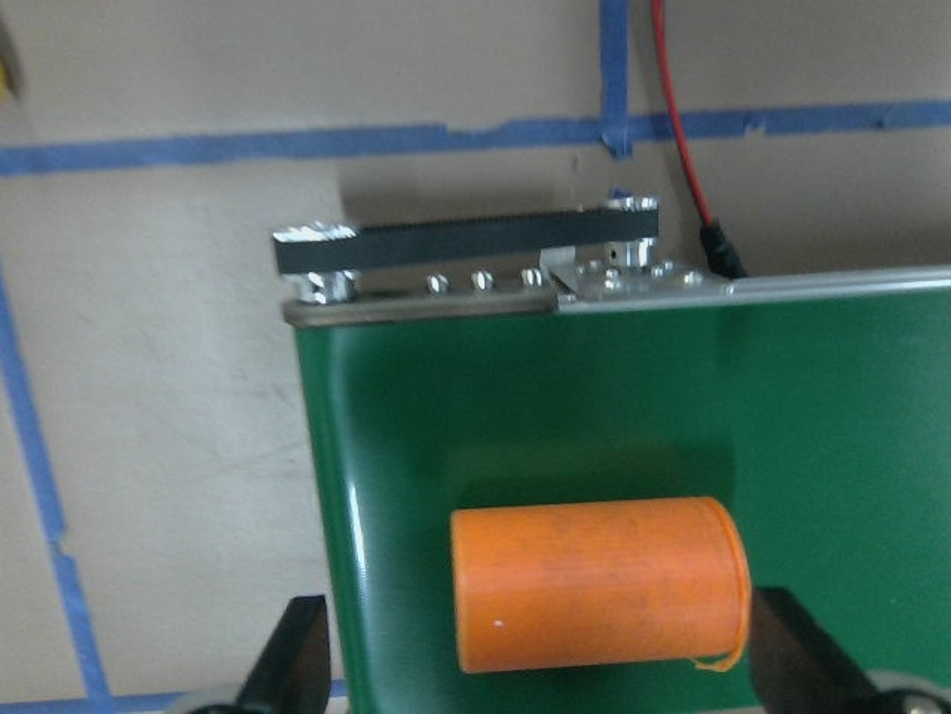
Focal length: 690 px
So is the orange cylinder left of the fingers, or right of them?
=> right
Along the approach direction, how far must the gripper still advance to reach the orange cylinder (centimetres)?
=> 3.3 centimetres
